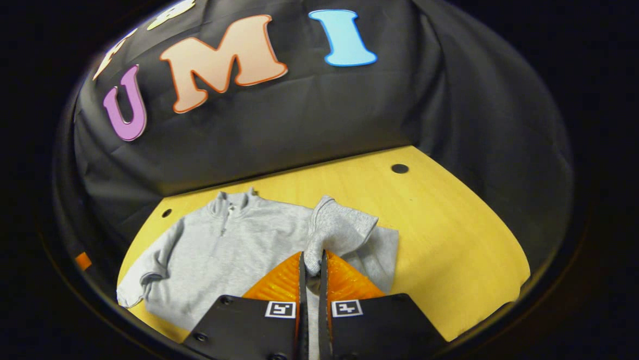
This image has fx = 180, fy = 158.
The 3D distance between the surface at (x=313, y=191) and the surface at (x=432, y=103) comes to 63.1 cm.
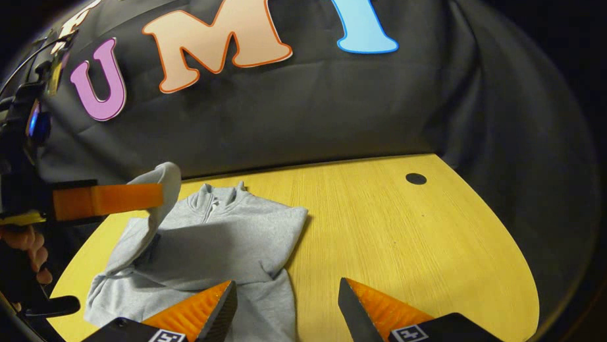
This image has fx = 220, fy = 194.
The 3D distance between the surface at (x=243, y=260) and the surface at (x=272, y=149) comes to 36.9 cm.
